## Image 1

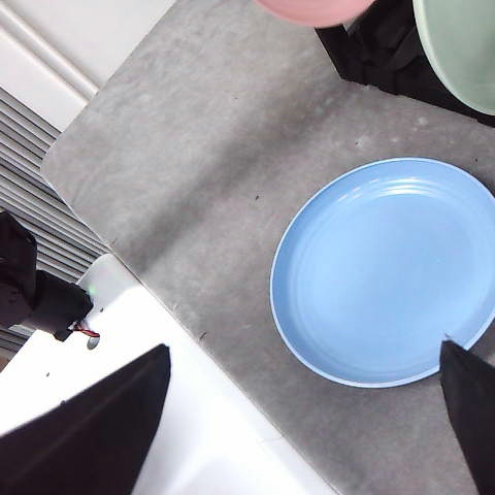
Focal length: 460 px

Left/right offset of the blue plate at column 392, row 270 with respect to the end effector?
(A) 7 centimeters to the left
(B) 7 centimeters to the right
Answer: B
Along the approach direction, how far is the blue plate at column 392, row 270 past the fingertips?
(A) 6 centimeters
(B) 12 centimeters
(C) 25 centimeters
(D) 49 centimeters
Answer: C
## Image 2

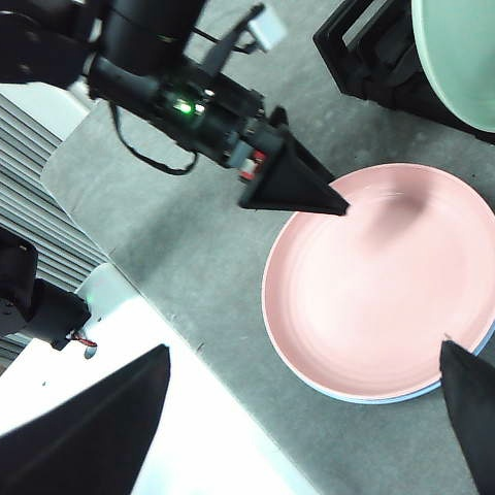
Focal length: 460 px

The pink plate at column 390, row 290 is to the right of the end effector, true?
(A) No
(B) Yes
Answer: B
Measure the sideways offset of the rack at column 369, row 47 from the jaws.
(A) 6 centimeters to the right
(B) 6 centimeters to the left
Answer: A
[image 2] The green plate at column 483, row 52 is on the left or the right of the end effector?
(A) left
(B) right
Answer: B
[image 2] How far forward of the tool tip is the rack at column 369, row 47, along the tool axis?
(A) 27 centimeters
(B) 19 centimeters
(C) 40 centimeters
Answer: C
